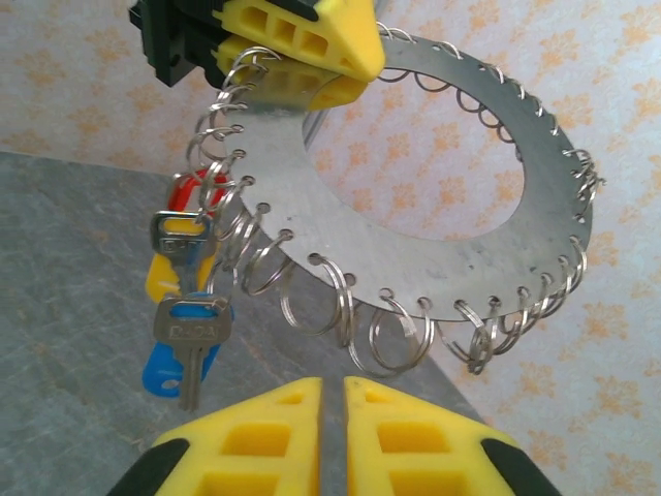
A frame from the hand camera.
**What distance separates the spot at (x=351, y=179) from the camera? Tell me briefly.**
The spot at (x=351, y=179) sits about 81.7 centimetres away.

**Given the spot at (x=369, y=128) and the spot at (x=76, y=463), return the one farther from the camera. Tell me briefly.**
The spot at (x=369, y=128) lies farther out.

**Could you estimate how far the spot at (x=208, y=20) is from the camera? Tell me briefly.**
Looks like 15.0 centimetres.

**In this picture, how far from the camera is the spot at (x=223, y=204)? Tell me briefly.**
That's 13.0 centimetres.

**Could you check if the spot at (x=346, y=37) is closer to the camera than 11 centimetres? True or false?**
false

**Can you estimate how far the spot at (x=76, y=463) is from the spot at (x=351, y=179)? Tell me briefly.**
I get 63.7 centimetres.

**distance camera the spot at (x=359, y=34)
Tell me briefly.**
It's about 15.6 centimetres away.

